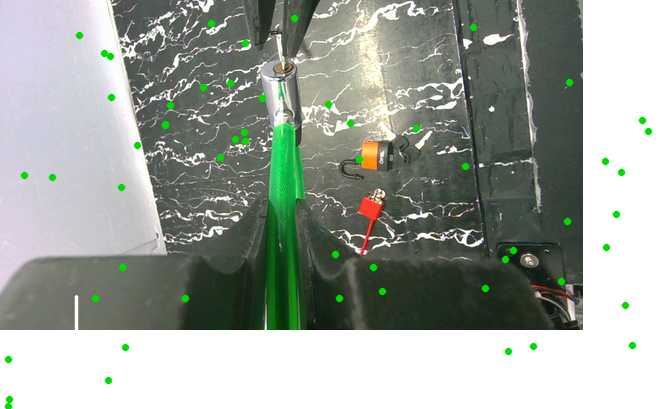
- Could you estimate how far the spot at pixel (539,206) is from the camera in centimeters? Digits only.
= 39.0
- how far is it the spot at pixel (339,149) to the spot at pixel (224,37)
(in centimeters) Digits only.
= 31.7
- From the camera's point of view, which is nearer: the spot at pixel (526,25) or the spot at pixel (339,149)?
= spot at pixel (526,25)
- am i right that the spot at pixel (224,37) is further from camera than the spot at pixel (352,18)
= Yes
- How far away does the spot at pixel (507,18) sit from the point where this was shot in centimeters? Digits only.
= 37.5
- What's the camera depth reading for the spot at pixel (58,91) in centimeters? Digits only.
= 62.4
